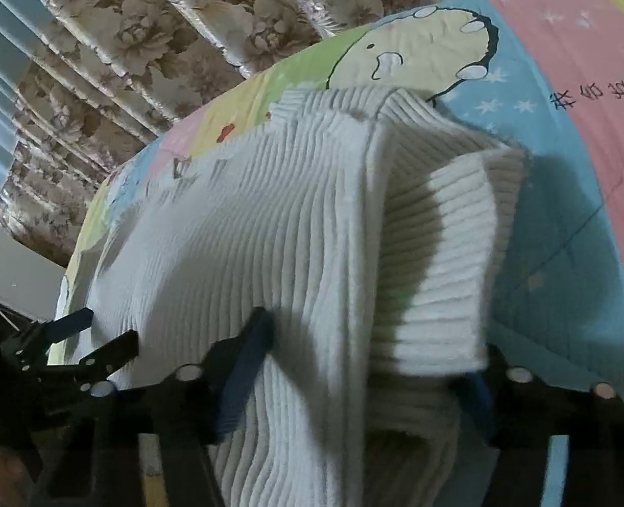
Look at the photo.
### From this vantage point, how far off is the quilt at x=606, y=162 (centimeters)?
9.0 centimeters.

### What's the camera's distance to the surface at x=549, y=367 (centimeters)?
8.3 centimeters.

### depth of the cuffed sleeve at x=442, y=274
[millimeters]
87 millimeters.

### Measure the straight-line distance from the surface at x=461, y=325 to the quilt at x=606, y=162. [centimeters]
10.9 centimeters.

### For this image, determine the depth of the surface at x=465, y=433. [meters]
0.087 meters.

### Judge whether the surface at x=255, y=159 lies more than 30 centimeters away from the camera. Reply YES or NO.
NO.

